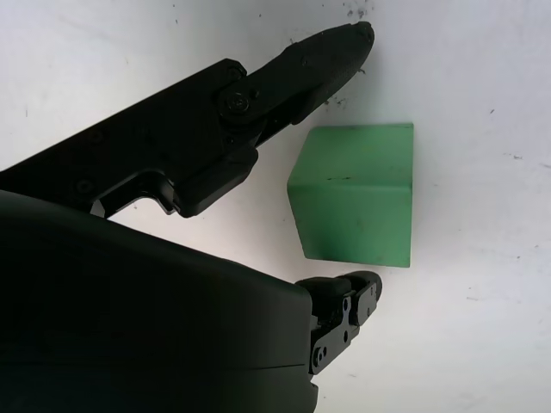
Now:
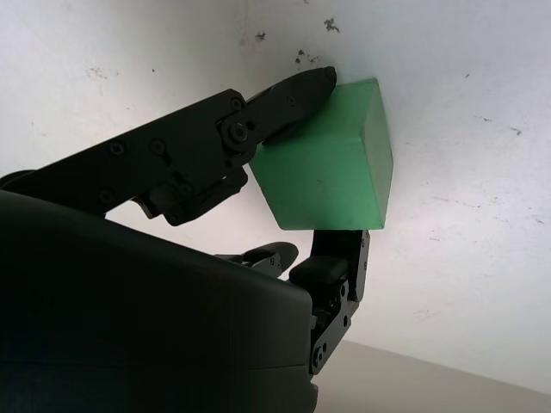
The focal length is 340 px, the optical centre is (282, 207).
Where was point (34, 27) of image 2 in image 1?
[97, 82]
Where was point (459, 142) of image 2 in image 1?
[488, 182]
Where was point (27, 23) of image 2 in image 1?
[92, 79]
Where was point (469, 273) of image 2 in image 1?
[515, 342]
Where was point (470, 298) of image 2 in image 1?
[520, 376]
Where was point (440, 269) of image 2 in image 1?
[481, 337]
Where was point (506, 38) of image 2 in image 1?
[525, 73]
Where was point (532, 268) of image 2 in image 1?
out of view
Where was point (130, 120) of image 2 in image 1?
hidden
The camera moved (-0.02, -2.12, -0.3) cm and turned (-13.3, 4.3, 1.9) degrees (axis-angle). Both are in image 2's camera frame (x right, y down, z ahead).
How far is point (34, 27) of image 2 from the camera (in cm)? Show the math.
In image 1: (97, 82)
Lens distortion: small
Without the rotation = (97, 82) rotated by (13.3, -4.3, -1.9) degrees = (29, -19)
Parallax in y = -19 - 27 = -46 px
Pixels from centre = -19 - 207 = -226 px
Depth = (focal length * move down - pixels from centre * move ahead) / parallax = (340 * (-2.12) - (-226) * (-0.3)) / (-46) = (-720.8 - 67.8) / (-46) = -788.6 / (-46) = 17.1 cm
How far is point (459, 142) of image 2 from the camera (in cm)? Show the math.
In image 1: (488, 182)
Lens distortion: small
Without the rotation = (488, 182) rotated by (13.3, -4.3, -1.9) degrees = (461, 96)
Parallax in y = 96 - 142 = -46 px
Pixels from centre = 96 - 207 = -111 px
Depth = (focal length * move down - pixels from centre * move ahead) / parallax = (340 * (-2.12) - (-111) * (-0.3)) / (-46) = (-720.8 - 33.3) / (-46) = -754.1 / (-46) = 16.4 cm
